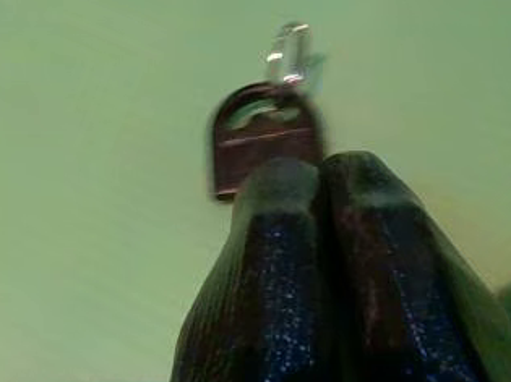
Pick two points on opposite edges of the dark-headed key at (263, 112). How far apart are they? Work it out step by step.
Actual size ≈ 2.1 cm
Endpoints: (214, 112), (318, 112)
Size in the image = 318 − 214 = 104 px
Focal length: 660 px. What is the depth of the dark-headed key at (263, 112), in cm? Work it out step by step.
Distance = focal length × actual size / size in the image = 660 × 2.1 / 104 = 13.3 cm
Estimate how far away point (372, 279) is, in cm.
6.9
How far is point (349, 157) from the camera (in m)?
0.109
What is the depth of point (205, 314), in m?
0.070
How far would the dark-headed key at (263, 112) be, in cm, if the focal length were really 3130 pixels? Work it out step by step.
Distance = focal length × actual size / size in the image = 3130 × 2.1 / 104 = 63.2 cm
